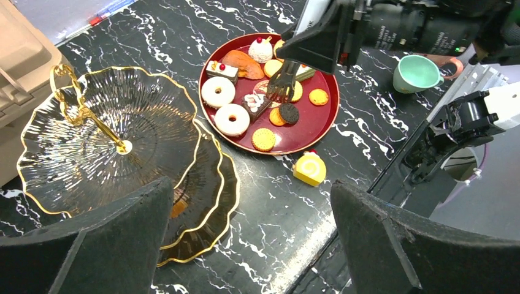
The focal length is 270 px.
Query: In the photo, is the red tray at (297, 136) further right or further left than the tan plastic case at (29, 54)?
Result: Right
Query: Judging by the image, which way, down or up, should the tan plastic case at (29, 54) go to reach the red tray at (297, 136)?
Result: Down
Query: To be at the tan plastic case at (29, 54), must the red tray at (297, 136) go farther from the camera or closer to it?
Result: Closer
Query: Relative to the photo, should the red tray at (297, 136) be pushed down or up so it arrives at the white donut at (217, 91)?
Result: Up
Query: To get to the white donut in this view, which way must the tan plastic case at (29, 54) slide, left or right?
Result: Right
